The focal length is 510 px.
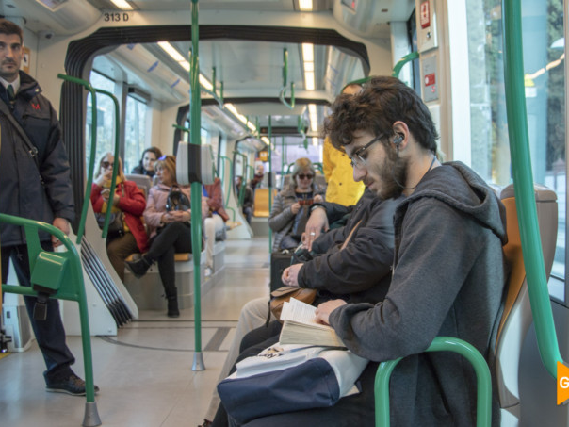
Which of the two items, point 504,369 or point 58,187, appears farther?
point 58,187

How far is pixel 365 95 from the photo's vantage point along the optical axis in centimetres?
134

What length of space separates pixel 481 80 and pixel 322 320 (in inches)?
79.2

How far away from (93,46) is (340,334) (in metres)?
3.98

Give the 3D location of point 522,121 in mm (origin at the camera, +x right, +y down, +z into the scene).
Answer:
(402, -156, 856)

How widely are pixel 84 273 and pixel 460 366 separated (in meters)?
3.17

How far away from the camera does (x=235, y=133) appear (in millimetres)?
14021

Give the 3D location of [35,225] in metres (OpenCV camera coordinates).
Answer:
(-0.96, 0.05, 1.96)

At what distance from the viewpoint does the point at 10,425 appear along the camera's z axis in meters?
2.19

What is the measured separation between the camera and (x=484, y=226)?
1.10 m

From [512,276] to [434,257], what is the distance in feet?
0.84

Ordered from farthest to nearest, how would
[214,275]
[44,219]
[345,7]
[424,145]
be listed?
[214,275]
[345,7]
[44,219]
[424,145]

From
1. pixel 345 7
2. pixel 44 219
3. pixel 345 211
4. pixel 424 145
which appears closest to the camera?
pixel 424 145

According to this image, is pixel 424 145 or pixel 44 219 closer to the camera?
pixel 424 145

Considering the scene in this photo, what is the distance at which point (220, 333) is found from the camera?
3.77m

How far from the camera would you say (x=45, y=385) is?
2.66 m

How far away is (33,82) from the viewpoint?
2.54 metres

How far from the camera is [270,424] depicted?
1.09m

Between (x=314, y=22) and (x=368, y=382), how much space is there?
3.79 metres

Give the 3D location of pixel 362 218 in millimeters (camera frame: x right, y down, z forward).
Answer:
(317, 19, 2071)

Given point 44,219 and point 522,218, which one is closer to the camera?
point 522,218

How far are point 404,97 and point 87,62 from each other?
3805 mm

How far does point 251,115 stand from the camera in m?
10.8
